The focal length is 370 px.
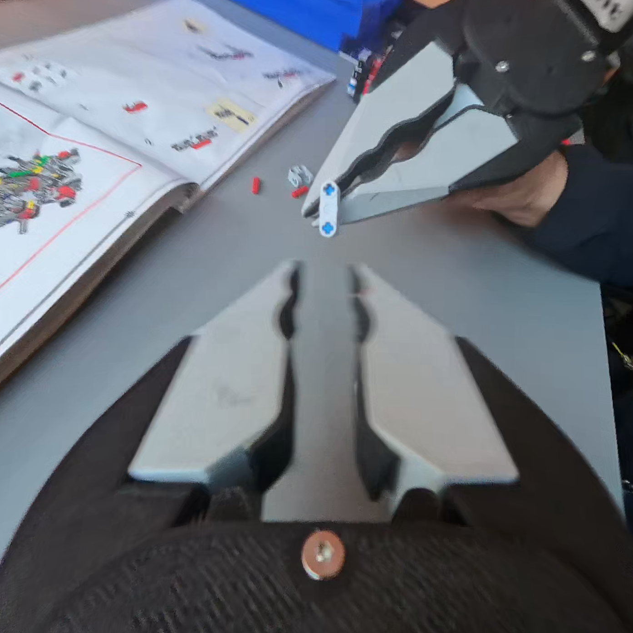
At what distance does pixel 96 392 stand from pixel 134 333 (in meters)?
0.032

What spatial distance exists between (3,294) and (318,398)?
0.154 meters

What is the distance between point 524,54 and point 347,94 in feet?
0.844

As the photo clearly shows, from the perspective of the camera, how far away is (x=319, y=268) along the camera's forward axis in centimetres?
24.3

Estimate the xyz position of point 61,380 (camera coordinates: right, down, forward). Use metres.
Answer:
(-0.115, 0.028, 0.171)

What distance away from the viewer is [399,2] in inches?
19.61

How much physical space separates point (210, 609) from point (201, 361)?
0.051 m

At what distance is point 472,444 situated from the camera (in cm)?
6.9

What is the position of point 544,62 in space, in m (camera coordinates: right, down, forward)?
(0.107, -0.119, 0.162)

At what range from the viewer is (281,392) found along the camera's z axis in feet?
0.263

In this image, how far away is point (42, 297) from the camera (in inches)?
6.60

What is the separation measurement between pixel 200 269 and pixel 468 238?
21.6cm

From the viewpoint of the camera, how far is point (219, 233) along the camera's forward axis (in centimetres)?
23.9

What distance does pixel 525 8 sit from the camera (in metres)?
0.162

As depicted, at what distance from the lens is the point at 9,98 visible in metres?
0.230

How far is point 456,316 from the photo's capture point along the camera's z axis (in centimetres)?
25.1

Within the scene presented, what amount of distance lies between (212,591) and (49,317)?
16.9cm

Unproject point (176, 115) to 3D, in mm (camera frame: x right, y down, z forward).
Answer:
(-108, -156, 279)
